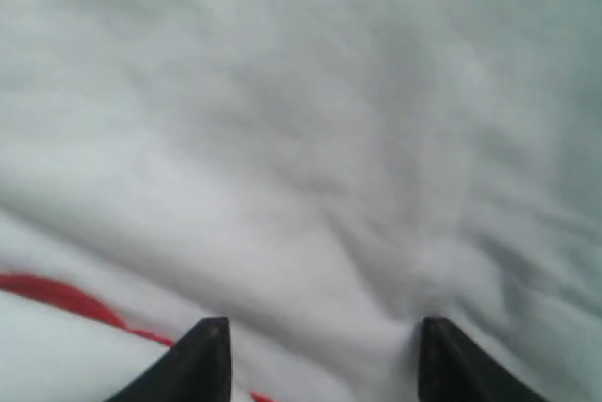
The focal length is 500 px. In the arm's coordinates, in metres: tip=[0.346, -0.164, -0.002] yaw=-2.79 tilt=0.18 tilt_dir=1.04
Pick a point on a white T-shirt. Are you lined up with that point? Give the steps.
White T-shirt: pixel (334, 152)
Going straight down, the gripper lands at: (336, 316)
Gap right in the picture ≈ -0.001 m
Gap up in the picture ≈ 0.044 m
Picture right, in the arm's axes = (cos(yaw), sin(yaw)) = (cos(-2.79), sin(-2.79)) = (-0.939, -0.344)
Picture up, in the arm's axes = (-sin(yaw), cos(yaw)) = (0.344, -0.939)
Move = gap right × picture right + gap up × picture up = -0.001 × (-0.939, -0.344) + 0.044 × (0.344, -0.939) = (0.016, -0.041) m
Target = tip + move = (0.346, -0.164) + (0.016, -0.041) = (0.362, -0.205) m
Distance to move = √(0.016² + (-0.041)²) = 0.044 m
Lined up (within 0.02 m)? 0.044 ≥ 0.02, so no
